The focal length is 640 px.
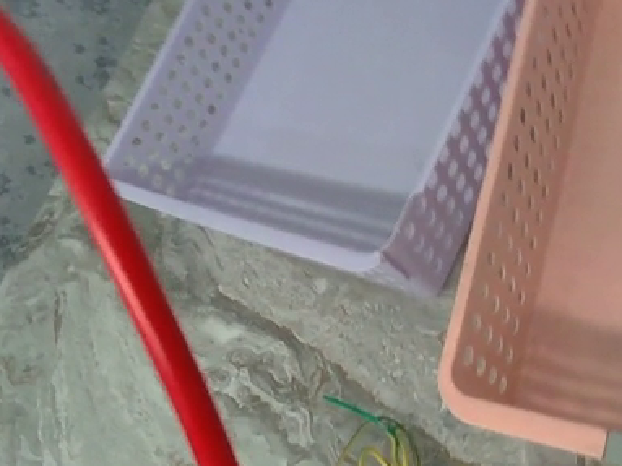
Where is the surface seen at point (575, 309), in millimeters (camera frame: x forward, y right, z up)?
(325, 133, -39)

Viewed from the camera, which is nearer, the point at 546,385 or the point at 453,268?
the point at 546,385

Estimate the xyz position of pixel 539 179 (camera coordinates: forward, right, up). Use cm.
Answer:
(33.2, 11.6, 2.7)

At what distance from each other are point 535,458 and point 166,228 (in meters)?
0.330

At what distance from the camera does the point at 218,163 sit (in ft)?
1.679

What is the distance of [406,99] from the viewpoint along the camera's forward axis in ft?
1.446

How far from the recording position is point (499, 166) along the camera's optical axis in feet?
0.953

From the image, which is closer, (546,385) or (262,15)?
(546,385)

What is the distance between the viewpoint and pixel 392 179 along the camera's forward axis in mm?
419

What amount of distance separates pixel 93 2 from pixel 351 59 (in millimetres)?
373

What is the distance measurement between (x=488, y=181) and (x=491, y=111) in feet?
0.218

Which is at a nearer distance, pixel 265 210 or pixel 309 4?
pixel 265 210

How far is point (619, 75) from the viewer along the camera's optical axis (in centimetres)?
36.9

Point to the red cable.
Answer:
(124, 267)

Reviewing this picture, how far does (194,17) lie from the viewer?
1.594ft

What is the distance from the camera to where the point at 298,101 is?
1.626ft

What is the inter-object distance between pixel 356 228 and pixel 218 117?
0.564 ft

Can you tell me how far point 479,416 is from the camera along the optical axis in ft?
0.800
